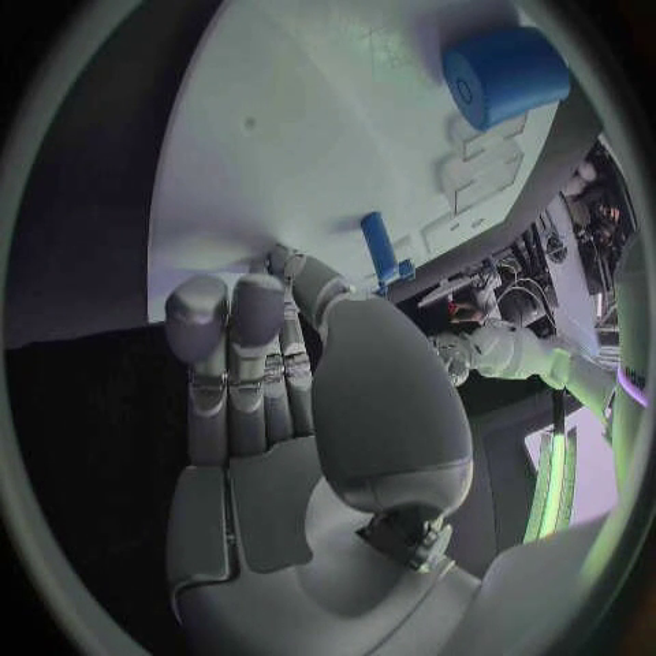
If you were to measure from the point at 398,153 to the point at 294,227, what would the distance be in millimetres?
69

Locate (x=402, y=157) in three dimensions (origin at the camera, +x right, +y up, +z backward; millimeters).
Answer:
(44, 76, -81)

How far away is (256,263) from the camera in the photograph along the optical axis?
0.392ft

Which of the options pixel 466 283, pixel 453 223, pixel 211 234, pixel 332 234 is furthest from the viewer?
pixel 466 283

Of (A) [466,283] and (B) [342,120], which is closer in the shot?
(B) [342,120]

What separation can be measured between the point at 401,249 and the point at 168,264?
230 mm

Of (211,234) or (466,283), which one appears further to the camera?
(466,283)

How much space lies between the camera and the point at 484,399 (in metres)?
2.129

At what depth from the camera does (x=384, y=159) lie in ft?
0.259

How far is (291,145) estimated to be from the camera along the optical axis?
57mm

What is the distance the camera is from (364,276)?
0.867 ft

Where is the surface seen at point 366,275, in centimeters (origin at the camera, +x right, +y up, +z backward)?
(6.4, 6.2, -26.6)

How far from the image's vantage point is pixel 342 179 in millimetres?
83

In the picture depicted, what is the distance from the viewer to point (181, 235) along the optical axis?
0.224 ft

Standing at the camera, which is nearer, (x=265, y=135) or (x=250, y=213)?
(x=265, y=135)

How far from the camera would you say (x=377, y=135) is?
0.212 ft

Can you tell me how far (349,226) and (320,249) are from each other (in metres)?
0.027

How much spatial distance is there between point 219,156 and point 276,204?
0.037m

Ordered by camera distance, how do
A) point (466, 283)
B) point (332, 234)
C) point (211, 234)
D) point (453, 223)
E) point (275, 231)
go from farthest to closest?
point (466, 283) > point (453, 223) > point (332, 234) > point (275, 231) > point (211, 234)

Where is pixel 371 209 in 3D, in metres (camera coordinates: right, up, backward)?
(0.033, 0.066, -0.116)

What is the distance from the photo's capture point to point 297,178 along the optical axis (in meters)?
0.073

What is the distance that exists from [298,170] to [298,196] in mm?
14

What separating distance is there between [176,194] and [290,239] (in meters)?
0.072
